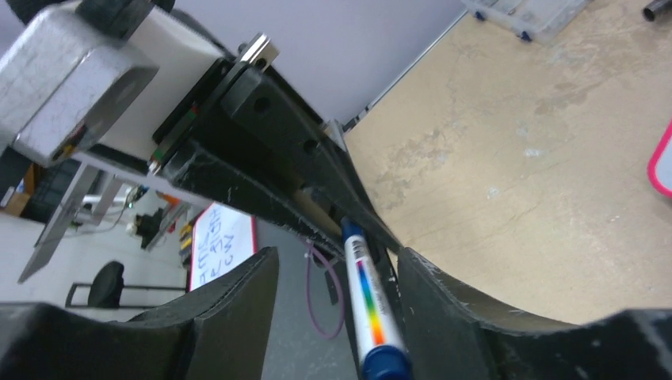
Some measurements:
camera-to-pixel [109, 304] distance ... 2050 millimeters
less depth (pixel [371, 74] vs pixel [601, 127]) ... pixel [601, 127]
farthest of pixel [520, 188] and pixel [135, 125] ... pixel [520, 188]
pixel [167, 43]–pixel [371, 74] distance ... 655 millimeters
